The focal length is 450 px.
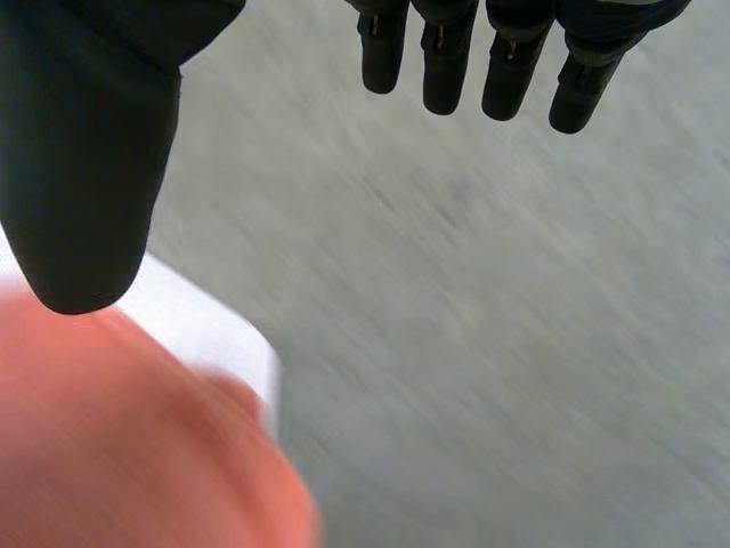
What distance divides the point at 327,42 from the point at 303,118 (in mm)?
77

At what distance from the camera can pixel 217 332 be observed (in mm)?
455

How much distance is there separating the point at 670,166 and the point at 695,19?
15.6 centimetres

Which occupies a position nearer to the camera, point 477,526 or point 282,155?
point 282,155

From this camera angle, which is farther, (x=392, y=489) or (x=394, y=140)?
(x=392, y=489)

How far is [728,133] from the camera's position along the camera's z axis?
0.53 metres

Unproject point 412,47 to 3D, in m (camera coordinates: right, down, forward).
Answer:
(0.053, -0.228, 0.459)

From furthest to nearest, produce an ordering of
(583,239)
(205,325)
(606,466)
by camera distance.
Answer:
1. (606,466)
2. (583,239)
3. (205,325)

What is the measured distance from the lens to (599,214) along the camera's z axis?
543 mm

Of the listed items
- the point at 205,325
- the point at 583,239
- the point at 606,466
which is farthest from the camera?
the point at 606,466

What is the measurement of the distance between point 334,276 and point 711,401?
1.946 ft

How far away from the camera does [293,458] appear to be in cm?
60.1

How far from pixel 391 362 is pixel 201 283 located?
250mm

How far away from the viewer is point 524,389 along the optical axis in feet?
2.00

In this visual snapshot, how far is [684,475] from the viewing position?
0.70 meters

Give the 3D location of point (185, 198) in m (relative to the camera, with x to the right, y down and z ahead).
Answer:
(-0.186, -0.077, 0.476)

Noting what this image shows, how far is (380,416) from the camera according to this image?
59.3 centimetres

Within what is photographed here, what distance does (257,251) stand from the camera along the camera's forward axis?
0.50m

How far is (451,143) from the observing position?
1.622ft

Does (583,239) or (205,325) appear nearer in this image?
(205,325)

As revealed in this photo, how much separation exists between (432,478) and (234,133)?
0.53 meters

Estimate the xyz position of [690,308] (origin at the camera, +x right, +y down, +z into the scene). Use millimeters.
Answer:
(447, 52, 603)

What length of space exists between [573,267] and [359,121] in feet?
1.05
